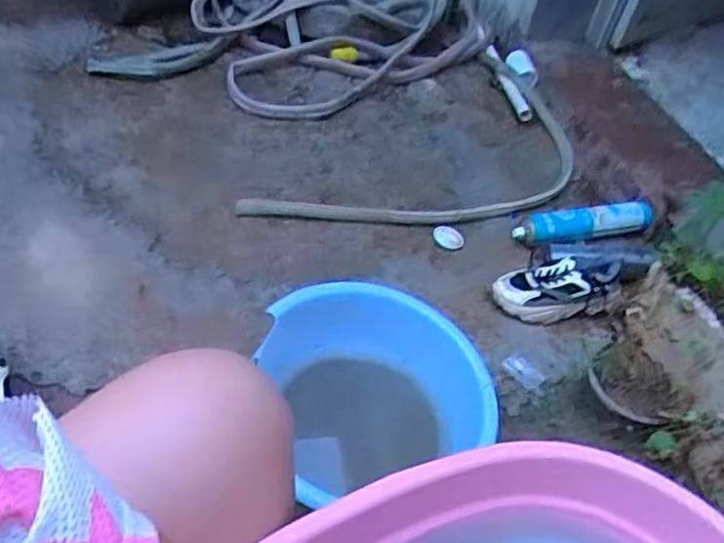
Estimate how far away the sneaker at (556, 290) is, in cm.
117.5
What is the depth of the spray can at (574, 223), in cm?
132.3
